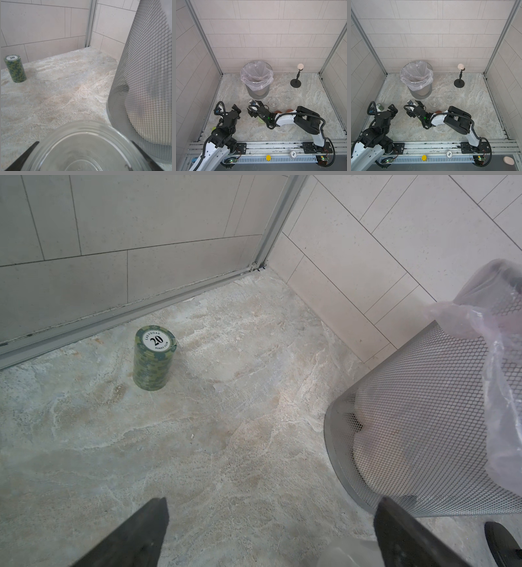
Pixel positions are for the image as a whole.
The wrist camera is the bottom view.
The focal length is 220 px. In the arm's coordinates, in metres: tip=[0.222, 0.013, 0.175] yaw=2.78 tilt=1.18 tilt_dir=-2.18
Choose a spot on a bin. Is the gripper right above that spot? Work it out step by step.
Bin: at (424, 412)
Where the gripper would land: (182, 533)
Offset right in the picture ≈ 0.219 m
Offset up in the picture ≈ 0.108 m
Picture right, in the arm's axes = (cos(yaw), sin(yaw)) = (cos(2.78), sin(2.78)) = (-0.935, 0.354)
Picture up, in the arm's axes = (-sin(yaw), cos(yaw)) = (-0.354, -0.935)
Move = offset right * picture right + offset up * picture up = 0.219 * (-0.935, 0.354) + 0.108 * (-0.354, -0.935) = (-0.243, -0.023) m
Goal = tip + move = (0.222, 0.013) + (-0.243, -0.023) = (-0.021, -0.010) m
Length of the move = sqrt((-0.243)^2 + (-0.023)^2) = 0.244 m
Lined up (within 0.02 m)? 0.244 >= 0.02, so no
